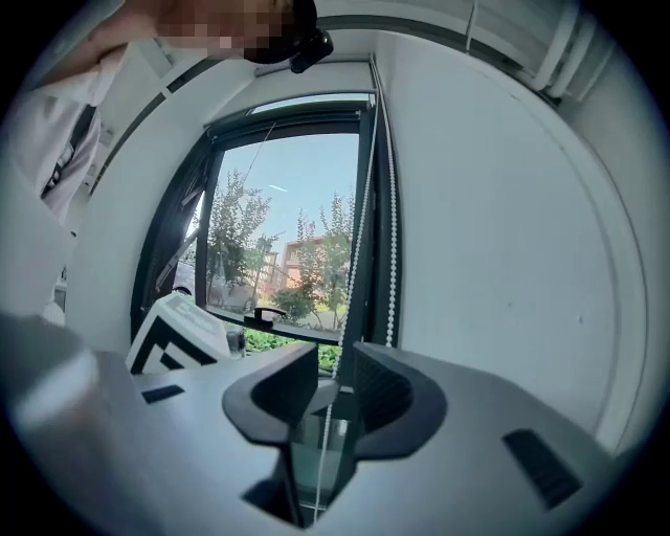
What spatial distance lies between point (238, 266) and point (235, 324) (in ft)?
0.74

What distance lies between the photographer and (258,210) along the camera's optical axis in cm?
55.2

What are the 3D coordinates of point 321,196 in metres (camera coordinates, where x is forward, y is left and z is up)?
(0.528, 0.046, 0.238)

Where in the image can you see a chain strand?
(356, 249)

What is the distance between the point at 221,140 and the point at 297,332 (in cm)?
87.5

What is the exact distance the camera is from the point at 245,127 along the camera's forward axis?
18.75 inches

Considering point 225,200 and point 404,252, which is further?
point 225,200

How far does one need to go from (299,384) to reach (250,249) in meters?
0.57

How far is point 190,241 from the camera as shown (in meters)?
0.53

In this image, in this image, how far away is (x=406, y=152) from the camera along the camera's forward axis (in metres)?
0.23

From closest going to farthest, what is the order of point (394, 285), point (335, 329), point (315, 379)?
1. point (315, 379)
2. point (394, 285)
3. point (335, 329)

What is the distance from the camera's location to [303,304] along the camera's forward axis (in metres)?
0.52

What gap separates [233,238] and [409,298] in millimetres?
634

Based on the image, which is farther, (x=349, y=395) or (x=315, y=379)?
(x=349, y=395)

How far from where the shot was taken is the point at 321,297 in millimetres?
511

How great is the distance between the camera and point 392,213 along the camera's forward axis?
0.27m

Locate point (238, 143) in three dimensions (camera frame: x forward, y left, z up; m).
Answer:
(0.551, 0.444, 0.551)

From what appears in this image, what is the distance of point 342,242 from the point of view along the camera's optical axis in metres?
0.51
